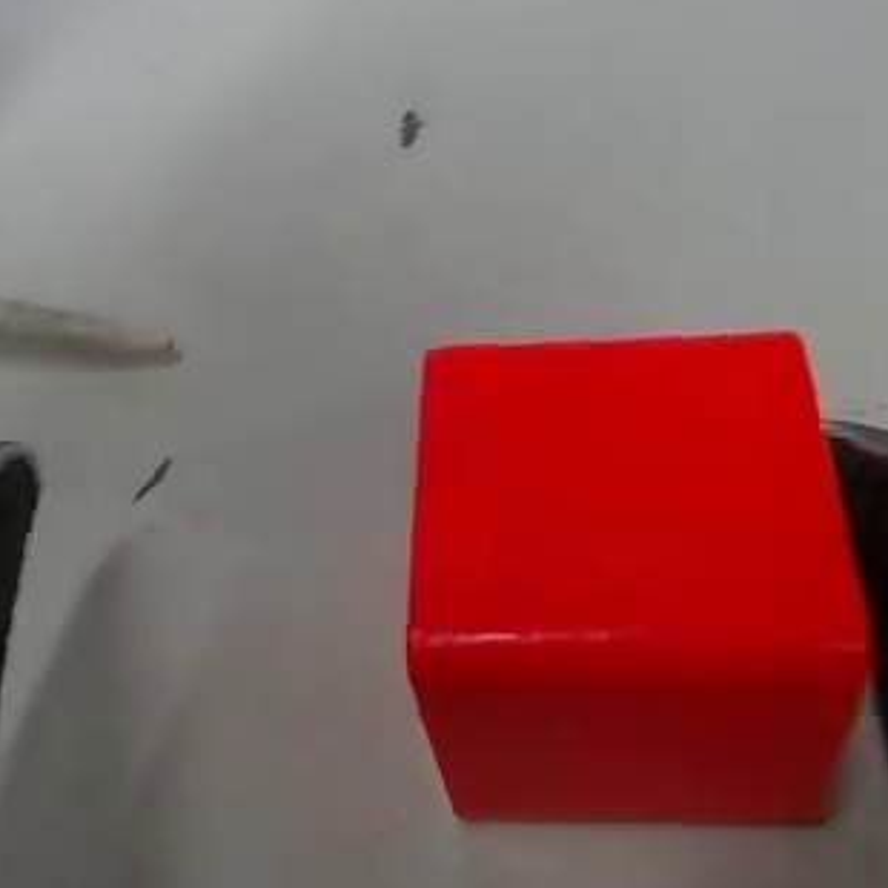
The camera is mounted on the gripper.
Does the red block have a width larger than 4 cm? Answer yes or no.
no
